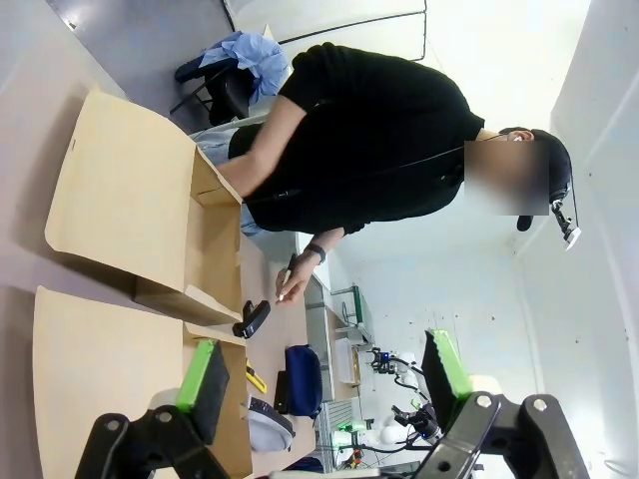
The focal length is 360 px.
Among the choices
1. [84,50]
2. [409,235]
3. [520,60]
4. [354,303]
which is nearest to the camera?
[84,50]

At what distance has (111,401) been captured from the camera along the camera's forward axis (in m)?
0.292

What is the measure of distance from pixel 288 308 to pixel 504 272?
3.479m

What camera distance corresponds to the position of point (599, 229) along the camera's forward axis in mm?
2230

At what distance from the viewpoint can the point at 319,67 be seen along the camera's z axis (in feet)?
2.231

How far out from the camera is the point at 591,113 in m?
2.175

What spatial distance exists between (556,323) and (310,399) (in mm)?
2956

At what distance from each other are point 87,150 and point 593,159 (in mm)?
3152

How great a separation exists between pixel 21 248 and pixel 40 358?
118mm

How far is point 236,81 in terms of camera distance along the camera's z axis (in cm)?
212.0

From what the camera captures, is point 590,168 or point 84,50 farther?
point 590,168

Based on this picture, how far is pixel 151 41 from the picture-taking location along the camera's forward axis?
1.774m

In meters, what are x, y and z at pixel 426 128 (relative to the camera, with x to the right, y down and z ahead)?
(0.237, -0.257, 0.746)

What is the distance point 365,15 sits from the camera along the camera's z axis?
3045mm

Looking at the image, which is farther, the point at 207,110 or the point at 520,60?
the point at 520,60

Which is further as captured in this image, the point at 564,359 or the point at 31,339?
the point at 564,359

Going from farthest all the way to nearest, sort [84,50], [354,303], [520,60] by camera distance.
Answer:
1. [520,60]
2. [354,303]
3. [84,50]

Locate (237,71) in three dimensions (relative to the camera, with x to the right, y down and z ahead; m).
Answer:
(-0.552, -1.167, 2.205)

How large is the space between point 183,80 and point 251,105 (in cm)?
57.2

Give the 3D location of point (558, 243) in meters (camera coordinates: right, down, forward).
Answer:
(2.250, -0.008, 2.892)

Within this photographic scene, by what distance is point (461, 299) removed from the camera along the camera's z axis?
380.2cm

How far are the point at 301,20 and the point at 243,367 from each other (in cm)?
362.3

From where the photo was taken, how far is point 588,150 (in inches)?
90.38
